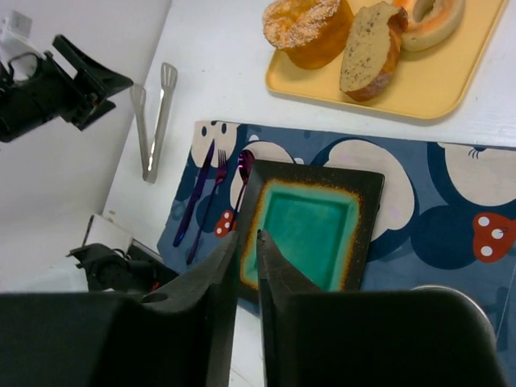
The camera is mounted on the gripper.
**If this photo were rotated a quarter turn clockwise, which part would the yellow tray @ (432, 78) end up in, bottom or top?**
bottom

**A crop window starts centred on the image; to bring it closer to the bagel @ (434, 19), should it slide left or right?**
right

